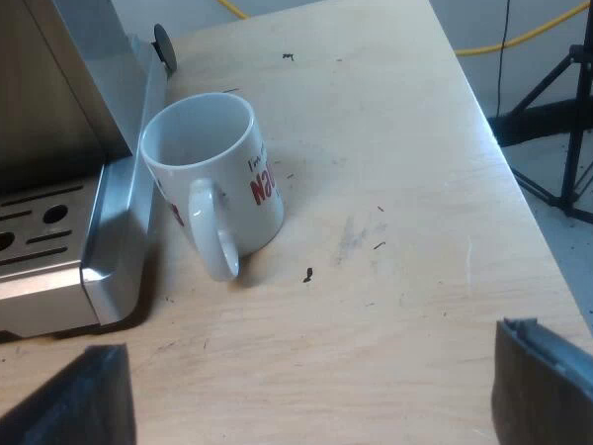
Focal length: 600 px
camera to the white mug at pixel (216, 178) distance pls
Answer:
15.6 in.
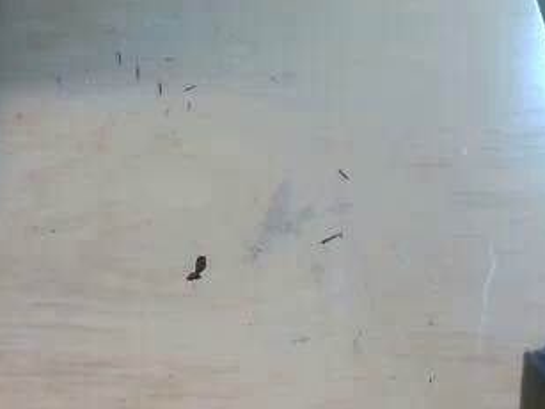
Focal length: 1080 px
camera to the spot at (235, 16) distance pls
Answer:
21.4 in.
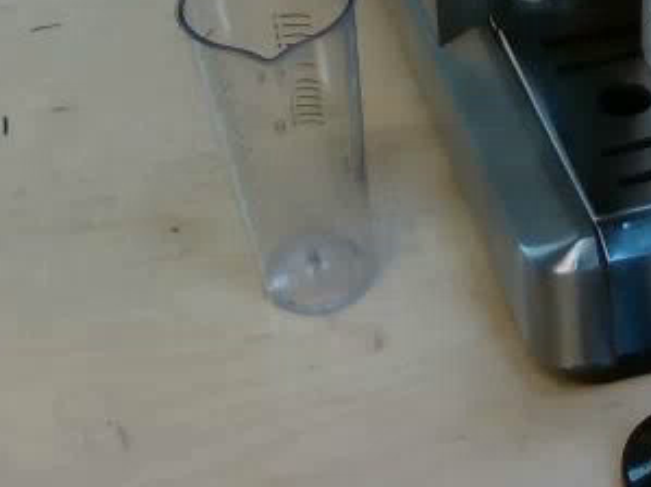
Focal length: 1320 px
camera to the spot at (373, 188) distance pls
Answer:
19.7 in.
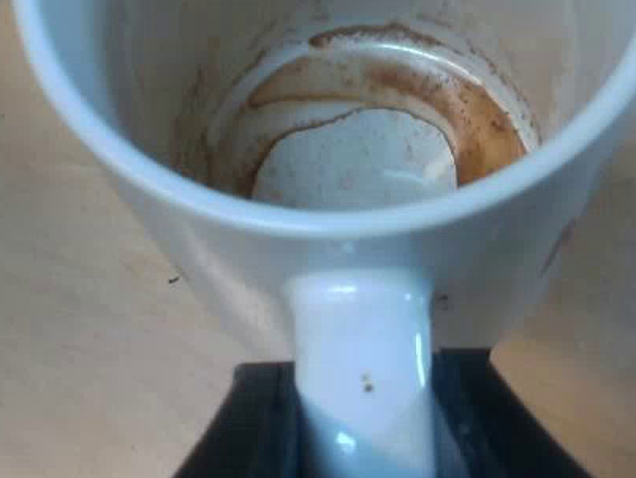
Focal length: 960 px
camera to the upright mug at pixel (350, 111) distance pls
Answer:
7.1 in.
